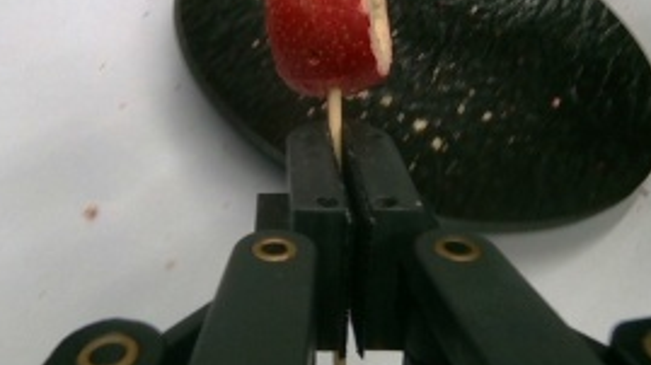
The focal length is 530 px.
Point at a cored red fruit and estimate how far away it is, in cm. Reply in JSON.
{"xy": [327, 32], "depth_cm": 8.3}
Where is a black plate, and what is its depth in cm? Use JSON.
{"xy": [516, 102], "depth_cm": 22.0}
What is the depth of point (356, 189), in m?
0.081
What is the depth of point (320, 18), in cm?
8.3
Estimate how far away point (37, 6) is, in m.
0.232
